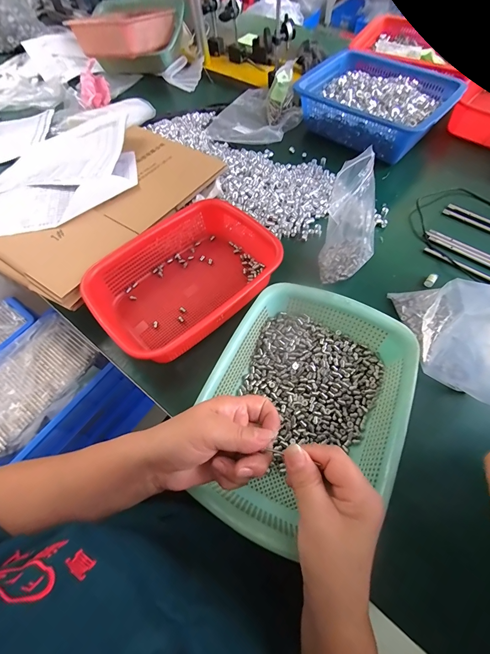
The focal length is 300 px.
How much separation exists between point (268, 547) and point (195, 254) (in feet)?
1.493

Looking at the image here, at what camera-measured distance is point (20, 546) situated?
226 millimetres

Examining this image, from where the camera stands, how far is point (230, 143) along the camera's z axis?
0.705 metres

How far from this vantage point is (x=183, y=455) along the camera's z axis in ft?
0.808

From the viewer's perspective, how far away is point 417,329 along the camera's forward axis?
1.480 feet

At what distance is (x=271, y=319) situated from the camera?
453 millimetres

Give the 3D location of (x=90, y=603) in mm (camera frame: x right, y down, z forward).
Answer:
(-96, 172, 186)

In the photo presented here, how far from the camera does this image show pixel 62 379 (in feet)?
2.619

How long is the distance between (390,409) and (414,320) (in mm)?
171

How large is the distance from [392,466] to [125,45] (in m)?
1.097

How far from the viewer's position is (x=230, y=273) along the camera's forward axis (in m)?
0.527

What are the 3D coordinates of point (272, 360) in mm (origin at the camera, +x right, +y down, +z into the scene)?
(41, 49, 438)

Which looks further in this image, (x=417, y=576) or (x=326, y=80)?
(x=326, y=80)

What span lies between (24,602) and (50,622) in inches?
0.80

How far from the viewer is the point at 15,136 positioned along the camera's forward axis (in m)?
0.769

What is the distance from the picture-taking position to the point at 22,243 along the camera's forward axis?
1.649ft

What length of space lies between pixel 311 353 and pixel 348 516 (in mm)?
232

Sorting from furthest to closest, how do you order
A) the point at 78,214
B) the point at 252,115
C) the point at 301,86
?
the point at 252,115, the point at 301,86, the point at 78,214

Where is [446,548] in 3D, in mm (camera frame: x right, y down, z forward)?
(253, 278, 374)

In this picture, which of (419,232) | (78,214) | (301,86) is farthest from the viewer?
(301,86)

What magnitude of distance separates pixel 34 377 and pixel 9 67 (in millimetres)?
972

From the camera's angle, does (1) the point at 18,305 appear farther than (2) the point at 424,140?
Yes

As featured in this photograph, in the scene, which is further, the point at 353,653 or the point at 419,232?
the point at 419,232
